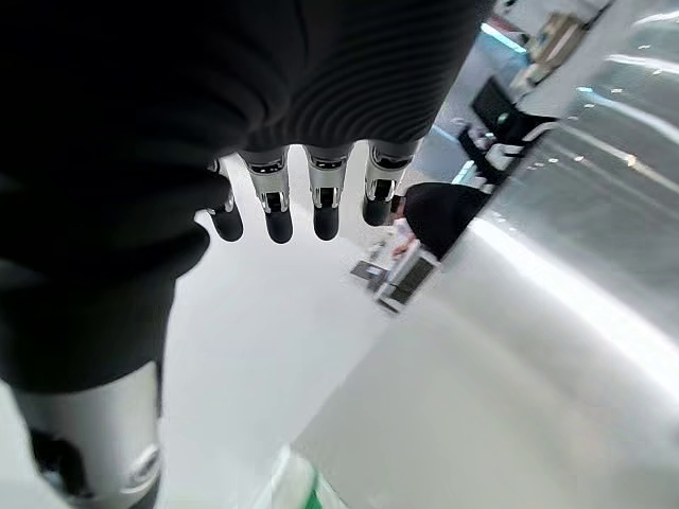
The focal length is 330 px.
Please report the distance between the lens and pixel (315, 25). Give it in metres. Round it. 0.05
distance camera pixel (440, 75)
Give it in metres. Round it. 0.07
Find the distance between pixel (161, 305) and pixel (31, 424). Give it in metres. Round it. 0.03
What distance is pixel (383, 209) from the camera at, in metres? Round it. 0.16
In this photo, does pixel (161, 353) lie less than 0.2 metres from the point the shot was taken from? Yes
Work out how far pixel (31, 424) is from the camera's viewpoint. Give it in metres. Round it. 0.06
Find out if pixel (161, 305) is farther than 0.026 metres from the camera Yes
